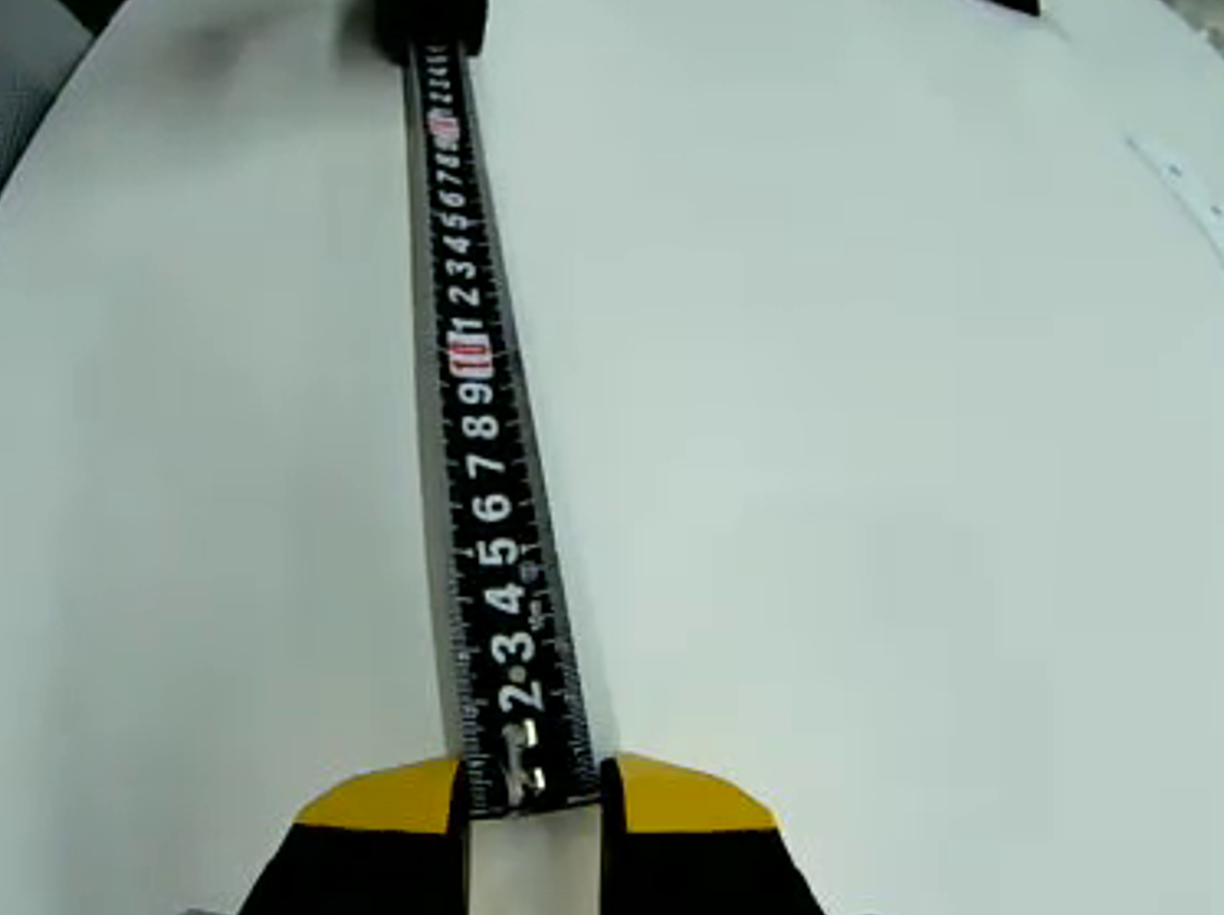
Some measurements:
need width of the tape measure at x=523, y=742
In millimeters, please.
approximately 23 mm
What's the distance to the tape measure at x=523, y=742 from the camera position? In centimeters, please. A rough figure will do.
approximately 11 cm
